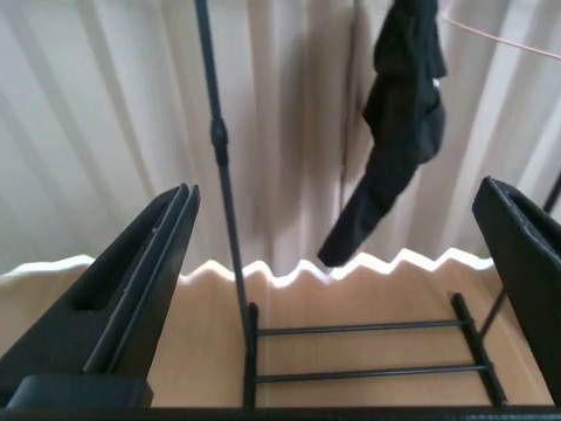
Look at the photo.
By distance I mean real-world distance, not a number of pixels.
The vector from the spot at (331,394) to the spot at (492,68) has a length of 110.4 cm.
From the lens, the spot at (289,368) is about 125.0 cm away.
The spot at (331,394) has a depth from the camera of 117.7 cm.
The range from the camera to the spot at (492,68) is 106.3 cm.
A string stretched from the spot at (319,198) to the spot at (66,117) would measure 81.9 cm.
Of the spot at (37,122) and the spot at (15,261), the one sitting further away is the spot at (15,261).
From the spot at (37,122) to the spot at (15,261) it is 69.1 cm.
Depth comparison of the spot at (319,198) and the spot at (66,117): the farther is the spot at (319,198).
